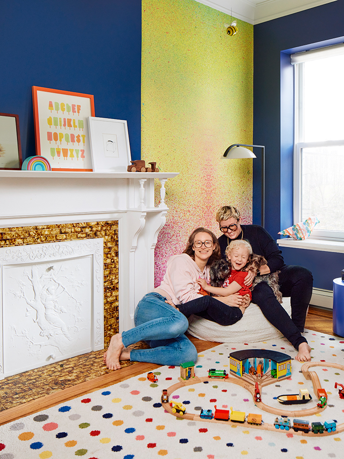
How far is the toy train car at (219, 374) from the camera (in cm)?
244.5
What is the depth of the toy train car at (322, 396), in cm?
214.8
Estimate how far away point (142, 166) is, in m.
3.047
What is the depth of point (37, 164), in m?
2.586
